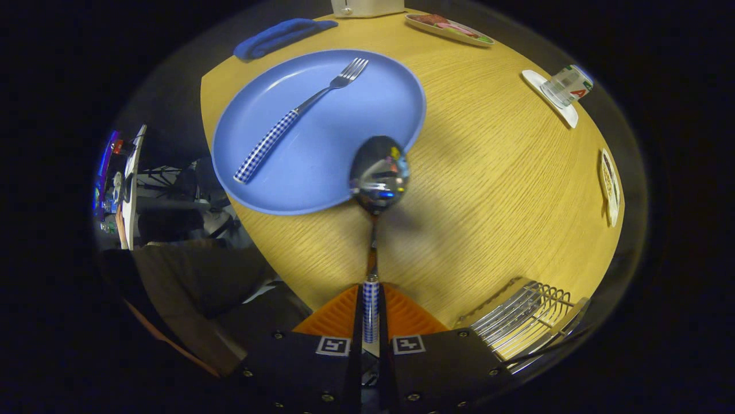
The distance between the lens and the spot at (255,176) is 14.7 cm.
Of the spot at (313,134) and the spot at (329,206), the one with the larger depth is the spot at (313,134).
Between the spot at (257,142) and the spot at (264,248), the distance is 12.1 cm.
